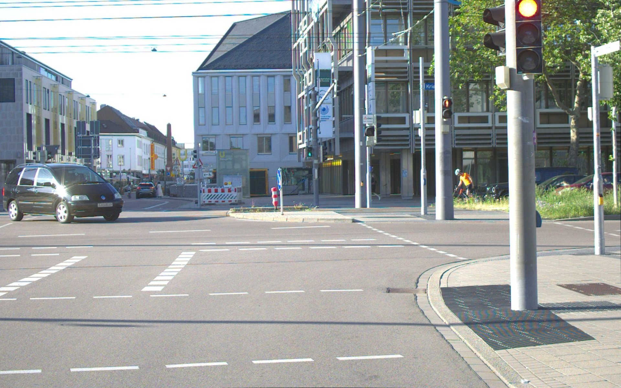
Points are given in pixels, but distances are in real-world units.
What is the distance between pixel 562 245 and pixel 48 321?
44.2 feet

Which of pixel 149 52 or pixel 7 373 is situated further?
pixel 149 52

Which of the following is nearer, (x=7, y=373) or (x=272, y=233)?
(x=7, y=373)

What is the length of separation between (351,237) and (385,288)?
1003cm

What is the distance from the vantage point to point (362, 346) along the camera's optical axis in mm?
9734

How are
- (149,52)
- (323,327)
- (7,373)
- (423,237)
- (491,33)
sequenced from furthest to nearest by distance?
(491,33), (149,52), (423,237), (323,327), (7,373)

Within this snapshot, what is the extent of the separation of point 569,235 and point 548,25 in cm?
3427

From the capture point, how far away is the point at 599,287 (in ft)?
45.7

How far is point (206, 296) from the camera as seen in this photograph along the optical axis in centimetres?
1337

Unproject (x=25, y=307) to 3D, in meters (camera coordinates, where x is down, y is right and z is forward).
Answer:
(1.30, -3.15, 12.30)

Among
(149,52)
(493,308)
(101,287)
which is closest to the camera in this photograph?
(493,308)

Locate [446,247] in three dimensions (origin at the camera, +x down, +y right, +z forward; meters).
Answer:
(1.12, 2.68, 21.53)

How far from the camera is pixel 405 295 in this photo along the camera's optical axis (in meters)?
13.5

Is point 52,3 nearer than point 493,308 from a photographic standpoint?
No

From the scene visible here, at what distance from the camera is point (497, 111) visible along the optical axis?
66669 mm

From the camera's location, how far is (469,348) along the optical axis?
9.58 m

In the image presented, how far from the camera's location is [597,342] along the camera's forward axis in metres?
9.44

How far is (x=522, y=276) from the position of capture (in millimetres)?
15483

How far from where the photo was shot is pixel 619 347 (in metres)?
9.22

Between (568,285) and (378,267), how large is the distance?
386cm

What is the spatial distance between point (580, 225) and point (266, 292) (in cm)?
1569

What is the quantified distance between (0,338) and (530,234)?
16707 mm

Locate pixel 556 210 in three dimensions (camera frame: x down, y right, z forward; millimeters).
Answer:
(578, 6861, 30670)
